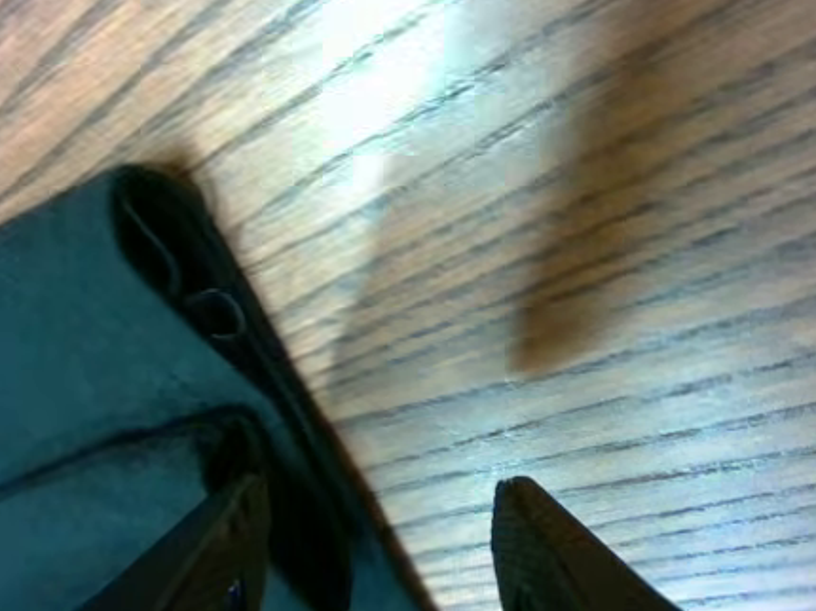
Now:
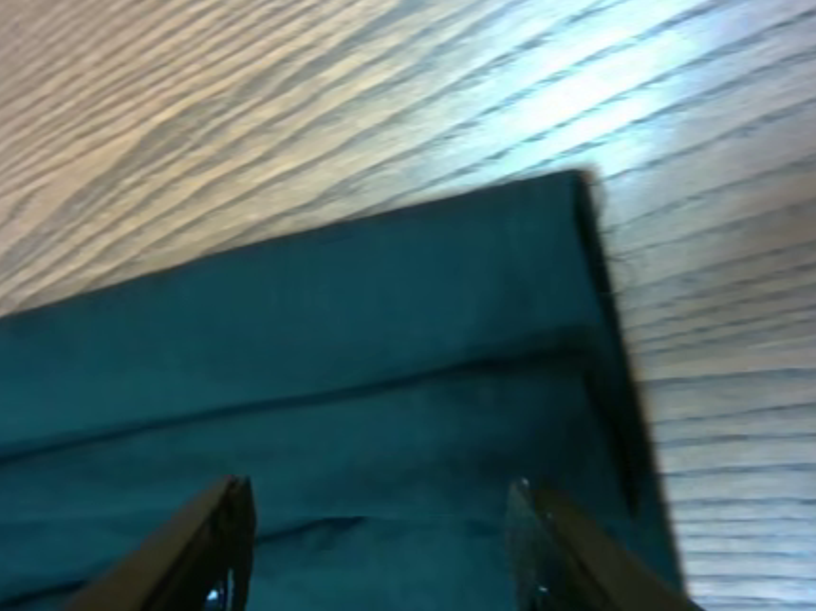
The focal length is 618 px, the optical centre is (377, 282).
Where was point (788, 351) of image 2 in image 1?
[491, 361]
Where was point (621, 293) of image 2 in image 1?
[276, 313]
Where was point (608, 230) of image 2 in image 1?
[231, 232]
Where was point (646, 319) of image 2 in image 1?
[313, 344]
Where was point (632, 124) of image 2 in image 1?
[212, 74]
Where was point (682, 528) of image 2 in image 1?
[431, 582]
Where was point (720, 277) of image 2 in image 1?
[385, 277]
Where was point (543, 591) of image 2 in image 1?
on the gripper
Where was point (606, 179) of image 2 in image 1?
[205, 160]
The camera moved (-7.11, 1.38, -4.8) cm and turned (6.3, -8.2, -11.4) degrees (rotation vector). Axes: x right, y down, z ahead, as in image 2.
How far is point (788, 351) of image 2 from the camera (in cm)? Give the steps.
Same point in image 1: (491, 361)
Lens distortion: small
With the camera's turn undone = (491, 361) rotated by (-6.3, 8.2, 11.4) degrees = (563, 467)
Parallax in x = 563 - 788 = -225 px
Pixels from centre = 563 - 377 = 186 px
Depth = (focal length · move right - pixels from centre · move ahead) / parallax = (618 · (-7.11) - 186 · (-4.8)) / (-225) = (-4393.98 - (-892.8)) / (-225) = -3501.18 / (-225) = 15.6 cm
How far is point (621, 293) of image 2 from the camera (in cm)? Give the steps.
Same point in image 1: (276, 313)
Lens distortion: small
With the camera's turn undone = (276, 313) rotated by (-6.3, 8.2, 11.4) degrees = (353, 369)
Parallax in x = 353 - 621 = -268 px
Pixels from centre = 353 - 377 = -24 px
Depth = (focal length · move right - pixels from centre · move ahead) / parallax = (618 · (-7.11) - (-24) · (-4.8)) / (-268) = (-4393.98 - 115.2) / (-268) = -4509.18 / (-268) = 16.8 cm
